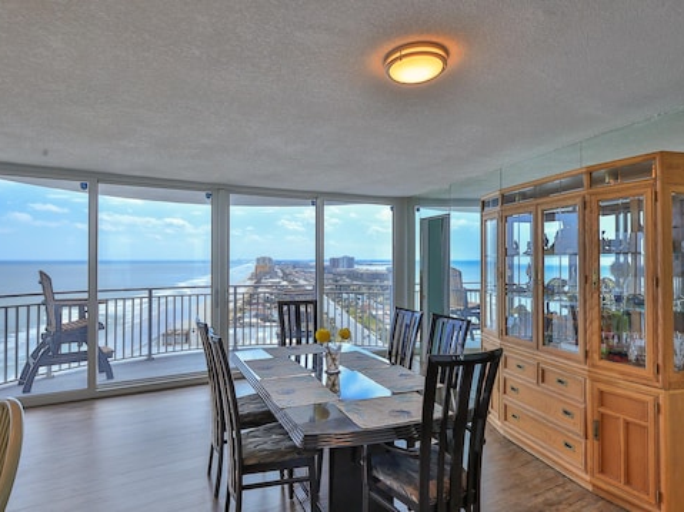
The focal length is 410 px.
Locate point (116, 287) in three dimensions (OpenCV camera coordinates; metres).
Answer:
(-2.73, 0.38, 4.88)

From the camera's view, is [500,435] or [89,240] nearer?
[500,435]

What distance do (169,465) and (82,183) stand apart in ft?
10.5

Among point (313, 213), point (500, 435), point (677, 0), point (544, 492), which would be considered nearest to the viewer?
point (677, 0)

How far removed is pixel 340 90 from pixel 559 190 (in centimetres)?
186

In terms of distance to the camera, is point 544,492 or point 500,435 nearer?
point 544,492

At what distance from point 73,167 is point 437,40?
4044mm

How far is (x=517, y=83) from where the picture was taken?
226 centimetres

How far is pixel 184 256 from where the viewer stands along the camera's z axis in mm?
5101

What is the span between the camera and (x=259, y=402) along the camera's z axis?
2991 millimetres

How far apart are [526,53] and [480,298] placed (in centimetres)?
279

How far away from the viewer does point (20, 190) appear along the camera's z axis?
4.22m

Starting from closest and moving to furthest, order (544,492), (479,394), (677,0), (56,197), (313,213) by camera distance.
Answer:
(677,0), (479,394), (544,492), (56,197), (313,213)

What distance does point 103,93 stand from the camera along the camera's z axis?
234 cm

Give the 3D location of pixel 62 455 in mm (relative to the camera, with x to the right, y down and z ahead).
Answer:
(-2145, 1531, 3080)

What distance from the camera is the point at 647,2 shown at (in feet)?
5.14

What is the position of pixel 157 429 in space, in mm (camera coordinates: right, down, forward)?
(-1639, 1547, 3605)

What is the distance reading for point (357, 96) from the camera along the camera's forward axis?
7.99 feet

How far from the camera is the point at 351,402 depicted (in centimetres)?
217

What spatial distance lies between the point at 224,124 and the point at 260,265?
117 inches

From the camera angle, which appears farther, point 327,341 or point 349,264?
point 349,264

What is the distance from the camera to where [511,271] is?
3.72 metres

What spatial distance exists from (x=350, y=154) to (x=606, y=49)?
7.15 feet
